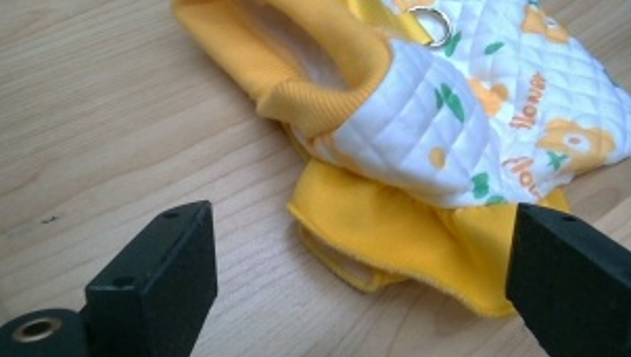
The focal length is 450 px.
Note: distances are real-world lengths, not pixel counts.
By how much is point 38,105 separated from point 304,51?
0.11m

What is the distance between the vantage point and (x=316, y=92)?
0.14 metres

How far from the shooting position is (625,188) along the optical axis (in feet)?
0.60

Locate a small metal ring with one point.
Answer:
[435, 28]

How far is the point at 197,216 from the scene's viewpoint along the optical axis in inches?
3.55

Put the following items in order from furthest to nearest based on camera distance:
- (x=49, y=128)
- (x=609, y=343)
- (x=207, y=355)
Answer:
(x=49, y=128), (x=207, y=355), (x=609, y=343)

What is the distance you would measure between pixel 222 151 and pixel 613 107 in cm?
15.3

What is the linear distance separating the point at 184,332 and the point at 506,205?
102mm

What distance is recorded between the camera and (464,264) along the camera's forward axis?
0.456 ft

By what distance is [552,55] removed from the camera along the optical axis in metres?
0.19

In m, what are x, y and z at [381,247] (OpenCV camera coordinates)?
(0.021, 0.022, 0.142)

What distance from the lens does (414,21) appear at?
21.1 cm

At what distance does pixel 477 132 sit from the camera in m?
0.15

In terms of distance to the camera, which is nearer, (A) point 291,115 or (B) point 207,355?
(B) point 207,355

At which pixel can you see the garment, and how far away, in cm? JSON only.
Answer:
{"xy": [421, 92], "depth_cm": 14.2}

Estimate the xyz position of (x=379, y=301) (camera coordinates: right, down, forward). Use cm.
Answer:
(2.1, 4.1, 14.7)

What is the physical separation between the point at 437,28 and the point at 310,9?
7.4 centimetres

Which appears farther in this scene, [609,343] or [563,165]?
[563,165]

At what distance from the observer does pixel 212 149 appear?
0.583 feet
